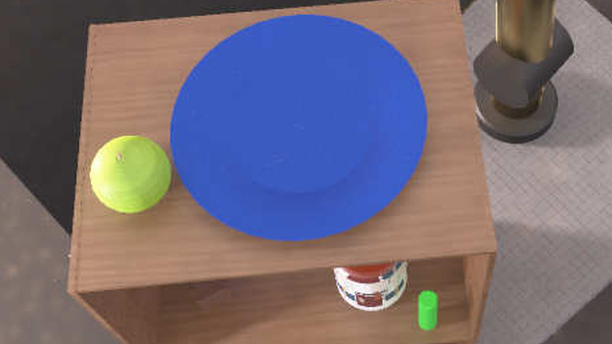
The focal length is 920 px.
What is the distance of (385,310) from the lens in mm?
1104

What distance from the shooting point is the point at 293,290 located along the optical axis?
1.127 meters

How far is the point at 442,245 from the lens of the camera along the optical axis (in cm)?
82.3

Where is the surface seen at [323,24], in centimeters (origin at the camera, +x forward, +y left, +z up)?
(92.1, -1.8, 14.8)

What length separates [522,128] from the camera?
1478 millimetres

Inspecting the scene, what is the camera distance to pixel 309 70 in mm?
911

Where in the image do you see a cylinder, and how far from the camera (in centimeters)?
[428,310], 101.6 centimeters

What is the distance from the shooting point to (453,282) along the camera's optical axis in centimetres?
110.9

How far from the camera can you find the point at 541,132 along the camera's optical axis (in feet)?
4.883

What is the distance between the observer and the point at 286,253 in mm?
836

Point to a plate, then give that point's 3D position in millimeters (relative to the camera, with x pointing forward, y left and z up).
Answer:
(298, 127), at (885, 7, 43)
